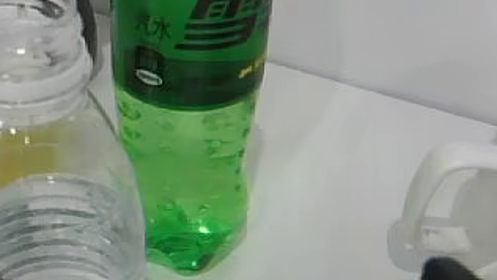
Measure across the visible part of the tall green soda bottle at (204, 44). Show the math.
Physical size ≈ 5.6 cm
Opposite edges: (112, 44), (266, 44)
Size in the image = 266 - 112 = 154 px
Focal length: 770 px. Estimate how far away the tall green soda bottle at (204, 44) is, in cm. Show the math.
Distance = focal length · physical size / size in the image = 770 · 5.6 / 154 = 28.0 cm
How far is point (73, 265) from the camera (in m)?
0.200
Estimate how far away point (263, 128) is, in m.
0.427
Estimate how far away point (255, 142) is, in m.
0.417
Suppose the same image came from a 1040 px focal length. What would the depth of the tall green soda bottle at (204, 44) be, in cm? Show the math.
Distance = focal length · physical size / size in the image = 1040 · 5.6 / 154 = 37.8 cm
